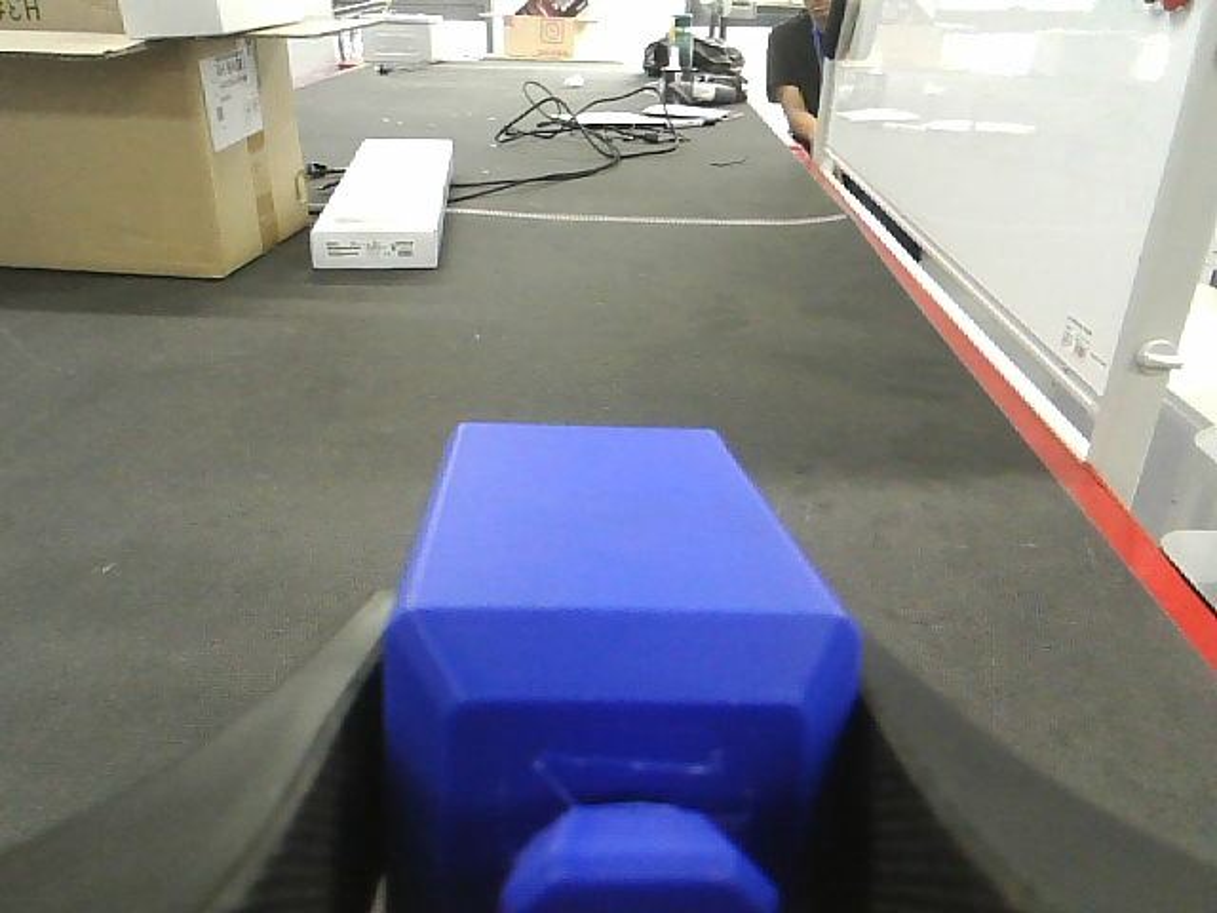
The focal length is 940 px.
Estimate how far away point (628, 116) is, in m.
2.149
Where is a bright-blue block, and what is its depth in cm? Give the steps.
Pixel: (615, 632)
Edge pixels: (385, 668), (858, 668)
Size in the image = 858 - 385 = 473 px
Actual size ≈ 4.7 cm
Distance from the camera = focal length · actual size / size in the image = 940 · 4.7 / 473 = 9.3 cm
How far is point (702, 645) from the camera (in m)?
0.090
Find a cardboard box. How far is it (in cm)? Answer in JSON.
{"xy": [154, 156], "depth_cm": 97.1}
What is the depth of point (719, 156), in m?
1.776
